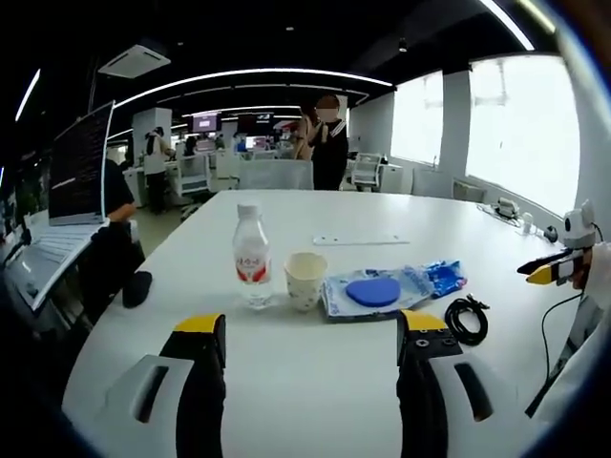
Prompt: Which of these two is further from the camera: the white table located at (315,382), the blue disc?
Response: blue disc

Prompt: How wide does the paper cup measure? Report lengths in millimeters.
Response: 52

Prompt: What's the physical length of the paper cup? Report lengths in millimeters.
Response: 94

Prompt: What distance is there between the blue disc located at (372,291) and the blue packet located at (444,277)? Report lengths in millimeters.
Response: 197

